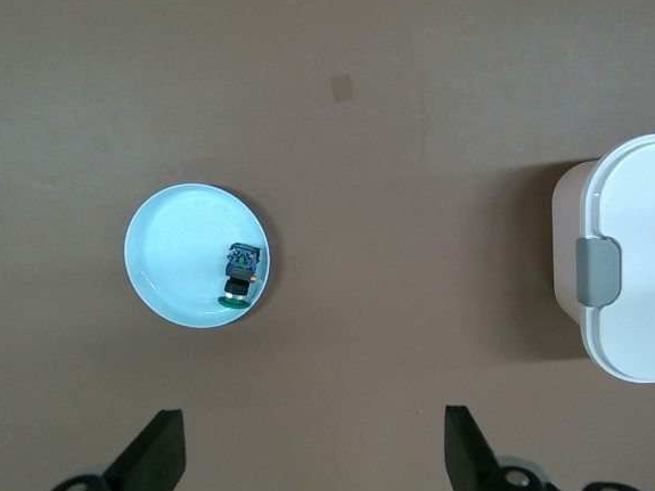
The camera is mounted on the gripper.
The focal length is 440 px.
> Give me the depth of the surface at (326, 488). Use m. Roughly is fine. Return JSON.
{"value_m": 0.62}
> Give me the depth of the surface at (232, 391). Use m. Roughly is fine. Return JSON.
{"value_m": 0.61}
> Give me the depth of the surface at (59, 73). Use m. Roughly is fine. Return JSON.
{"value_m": 0.55}
